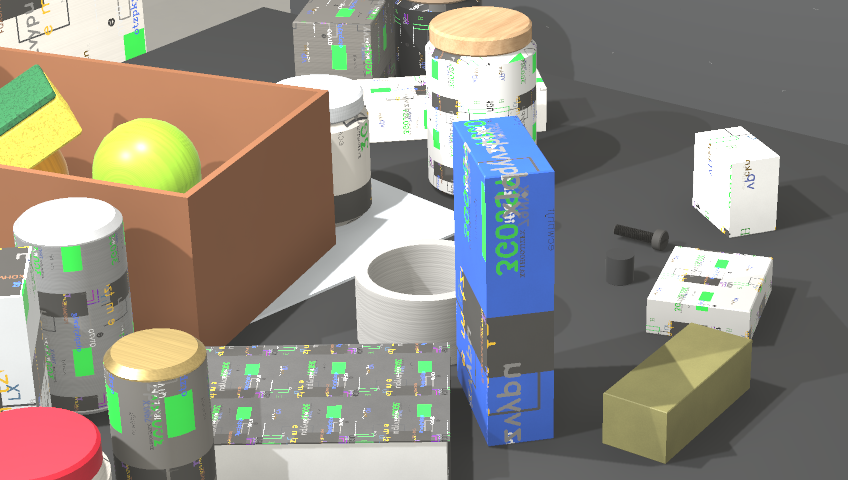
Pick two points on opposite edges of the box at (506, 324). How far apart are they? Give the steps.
Actual span ≈ 19.5 cm
Edge pixels: (502, 117), (509, 443)
Span in the image = √((509 − 502)² + (443 − 117)²) = 326 px
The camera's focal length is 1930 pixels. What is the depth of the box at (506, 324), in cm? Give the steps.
Depth = focal length × actual span / span in the image = 1930 × 19.5 / 326 = 115.4 cm
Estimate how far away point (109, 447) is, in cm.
116.6
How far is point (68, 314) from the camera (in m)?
1.164
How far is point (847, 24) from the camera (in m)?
1.587
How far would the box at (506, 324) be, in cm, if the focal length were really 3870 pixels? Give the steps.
Depth = focal length × actual span / span in the image = 3870 × 19.5 / 326 = 231.5 cm
